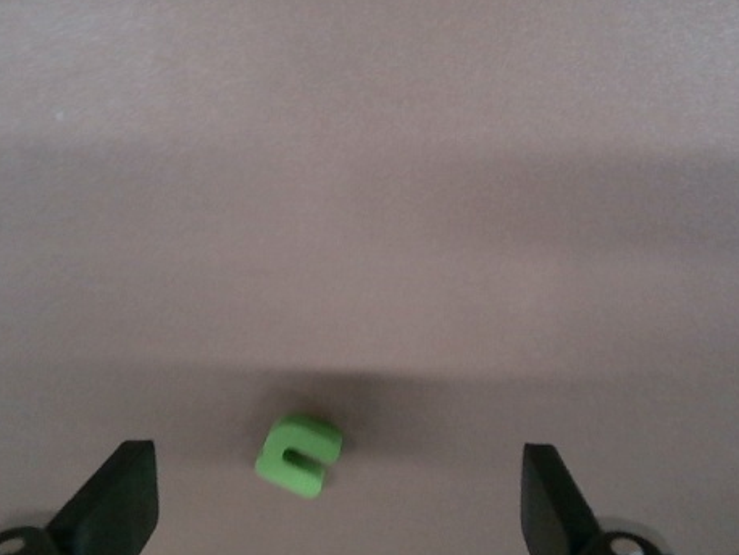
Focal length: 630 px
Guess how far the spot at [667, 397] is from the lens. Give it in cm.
Approximately 21.2cm.
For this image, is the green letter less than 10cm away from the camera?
no
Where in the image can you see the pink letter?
This image doesn't seem to have a pink letter in it.
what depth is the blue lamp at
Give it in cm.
I'd need a view that shows the blue lamp, and this one doesn't.
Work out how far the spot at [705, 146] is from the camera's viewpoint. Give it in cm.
19.0cm.
